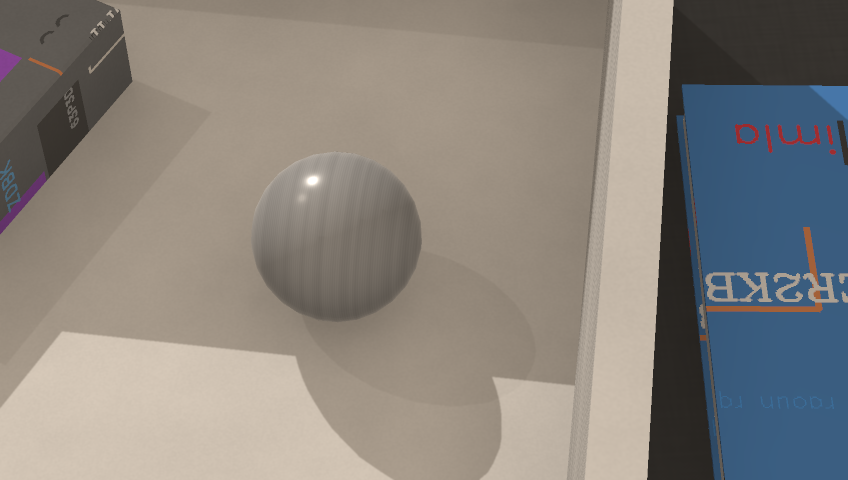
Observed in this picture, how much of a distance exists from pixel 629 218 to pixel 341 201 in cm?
11.5

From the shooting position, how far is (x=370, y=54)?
49.2cm

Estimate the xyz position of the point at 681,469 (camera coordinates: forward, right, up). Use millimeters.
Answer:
(417, 59, -52)

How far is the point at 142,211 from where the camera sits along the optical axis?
1.505 feet

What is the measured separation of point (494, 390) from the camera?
0.43 metres

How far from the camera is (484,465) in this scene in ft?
1.36

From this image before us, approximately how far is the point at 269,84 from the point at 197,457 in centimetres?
11.5

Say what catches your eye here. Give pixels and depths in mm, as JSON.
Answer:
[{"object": "ball", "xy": [336, 236], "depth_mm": 409}]

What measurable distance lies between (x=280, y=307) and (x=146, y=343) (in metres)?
0.03

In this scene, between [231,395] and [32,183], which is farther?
[32,183]

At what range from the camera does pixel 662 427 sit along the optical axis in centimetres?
42.4

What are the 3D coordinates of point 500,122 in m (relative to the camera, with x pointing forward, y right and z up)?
(0.478, 0.020, 0.031)

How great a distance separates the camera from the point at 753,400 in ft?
1.36

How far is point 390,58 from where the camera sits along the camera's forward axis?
1.613ft

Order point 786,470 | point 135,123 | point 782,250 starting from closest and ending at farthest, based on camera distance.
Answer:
1. point 786,470
2. point 782,250
3. point 135,123

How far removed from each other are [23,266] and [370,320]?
0.09 meters

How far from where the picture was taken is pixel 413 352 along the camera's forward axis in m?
0.43

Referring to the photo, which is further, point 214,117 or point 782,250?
point 214,117
